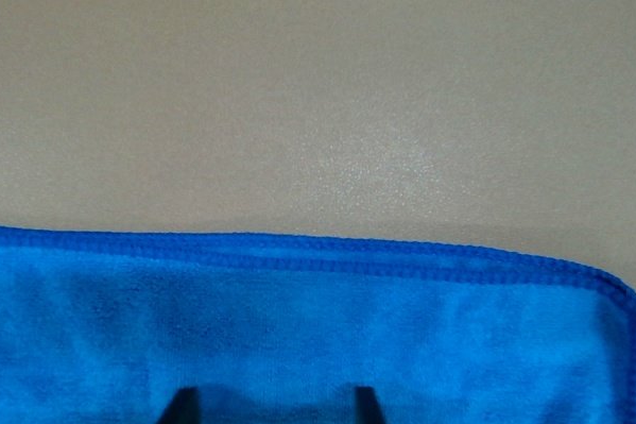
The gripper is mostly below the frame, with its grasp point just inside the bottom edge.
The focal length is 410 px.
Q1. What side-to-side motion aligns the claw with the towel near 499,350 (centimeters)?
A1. Right 8.3 cm

